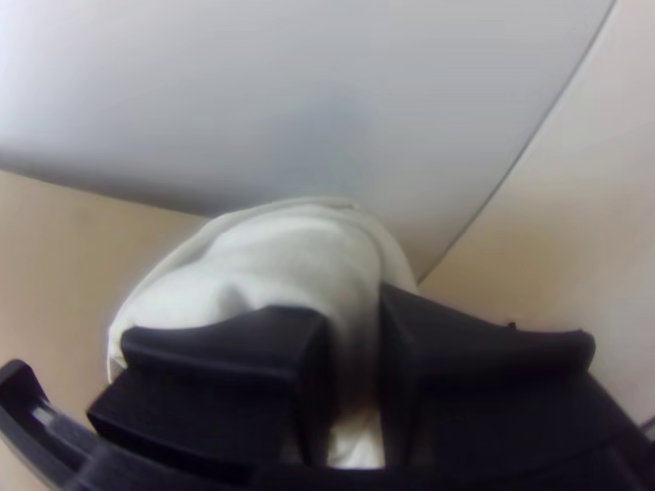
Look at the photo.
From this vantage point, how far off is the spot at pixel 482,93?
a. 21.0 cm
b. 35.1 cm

b. 35.1 cm

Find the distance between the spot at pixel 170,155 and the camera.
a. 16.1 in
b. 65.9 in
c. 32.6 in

a. 16.1 in

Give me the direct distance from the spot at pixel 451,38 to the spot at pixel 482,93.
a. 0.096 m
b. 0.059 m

a. 0.096 m

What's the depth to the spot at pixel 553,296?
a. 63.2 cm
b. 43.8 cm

b. 43.8 cm

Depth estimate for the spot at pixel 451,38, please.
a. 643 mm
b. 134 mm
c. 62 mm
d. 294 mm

d. 294 mm

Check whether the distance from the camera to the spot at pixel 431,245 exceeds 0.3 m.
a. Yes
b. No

a. Yes

